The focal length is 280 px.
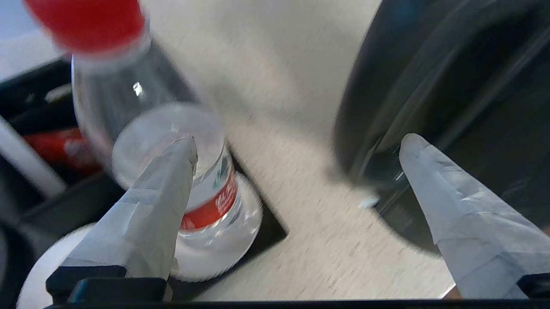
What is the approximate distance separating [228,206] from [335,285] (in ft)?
0.39

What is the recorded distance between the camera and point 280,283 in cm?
23.9

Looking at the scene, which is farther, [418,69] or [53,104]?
[53,104]

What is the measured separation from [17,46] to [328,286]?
1.798ft

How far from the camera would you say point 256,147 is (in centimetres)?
31.3

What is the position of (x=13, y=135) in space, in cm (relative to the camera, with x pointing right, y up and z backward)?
(-21.2, 1.8, -22.1)

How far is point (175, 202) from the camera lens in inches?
4.22

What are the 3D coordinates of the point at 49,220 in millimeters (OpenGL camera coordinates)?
(-181, -50, -219)

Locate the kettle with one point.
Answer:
[451, 77]

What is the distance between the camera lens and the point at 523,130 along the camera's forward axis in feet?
0.43

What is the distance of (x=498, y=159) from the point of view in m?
0.15

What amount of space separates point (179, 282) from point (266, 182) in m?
0.12

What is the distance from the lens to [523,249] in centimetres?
7.2

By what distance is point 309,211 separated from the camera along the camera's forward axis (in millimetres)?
272

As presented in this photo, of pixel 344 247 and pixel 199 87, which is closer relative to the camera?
pixel 344 247

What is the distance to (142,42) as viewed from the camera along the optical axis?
0.10 meters

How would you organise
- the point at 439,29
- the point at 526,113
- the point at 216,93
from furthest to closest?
1. the point at 216,93
2. the point at 526,113
3. the point at 439,29

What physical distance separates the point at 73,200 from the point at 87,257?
0.19m
